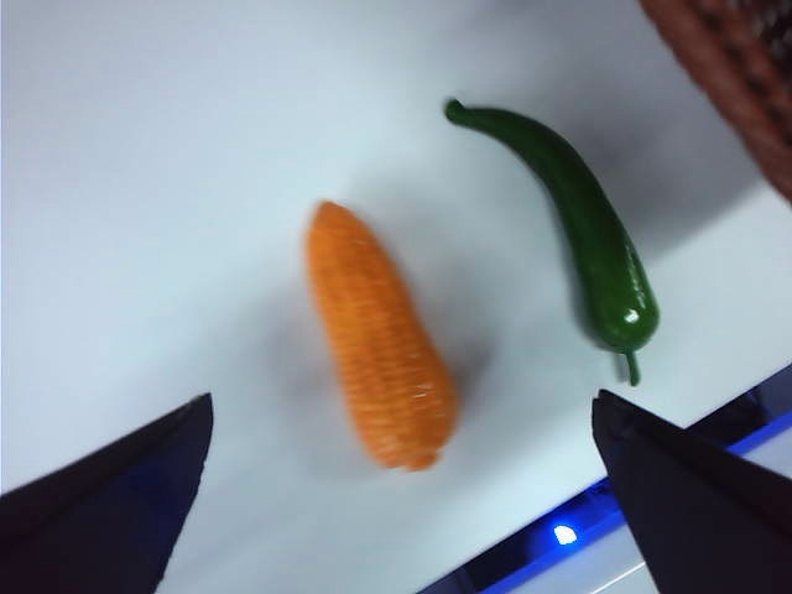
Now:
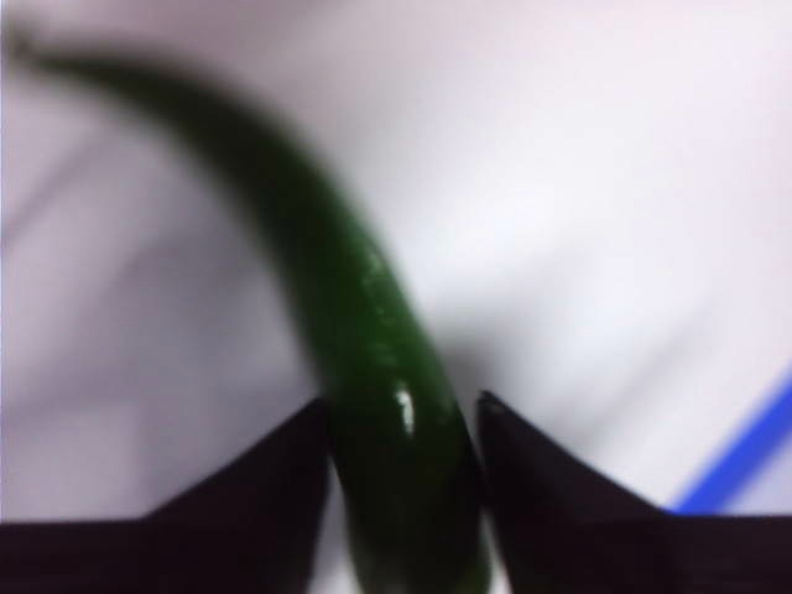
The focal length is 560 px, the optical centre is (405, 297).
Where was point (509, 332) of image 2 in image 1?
[694, 267]
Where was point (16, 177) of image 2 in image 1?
[479, 142]
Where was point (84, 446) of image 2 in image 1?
[471, 263]
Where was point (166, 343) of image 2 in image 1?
[522, 227]
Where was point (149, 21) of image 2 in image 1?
[555, 91]
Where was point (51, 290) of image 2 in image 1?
[479, 191]
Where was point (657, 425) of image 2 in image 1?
[770, 340]
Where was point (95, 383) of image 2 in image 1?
[485, 236]
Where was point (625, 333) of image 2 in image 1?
[760, 285]
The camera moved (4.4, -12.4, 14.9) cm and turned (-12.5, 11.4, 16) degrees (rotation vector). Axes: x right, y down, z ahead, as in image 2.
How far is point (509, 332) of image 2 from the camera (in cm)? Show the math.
Match in image 1: (694, 267)
Lens distortion: small
Without the rotation = (694, 267) rotated by (12.5, -11.4, -16) degrees = (541, 87)
Shift in y = 87 - 332 = -245 px
Pixels from centre = 87 - 297 = -210 px
Depth = (focal length × move down - pixels from centre × move ahead) / shift = (560 × (-12.4) - (-210) × 14.9) / (-245) = (-6944 - (-3129)) / (-245) = -3815 / (-245) = 15.6 cm
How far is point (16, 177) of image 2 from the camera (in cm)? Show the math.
Match in image 1: (479, 142)
Lens distortion: small
Without the rotation = (479, 142) rotated by (12.5, -11.4, -16) degrees = (302, 0)
Shift in x = 302 - 16 = 286 px
Pixels from centre = 302 - 405 = -103 px
Depth = (focal length × move right - pixels from centre × move ahead) / shift = (560 × 4.4 - (-103) × 14.9) / 286 = (2464 - (-1534.7)) / 286 = 3998.7 / 286 = 14.0 cm
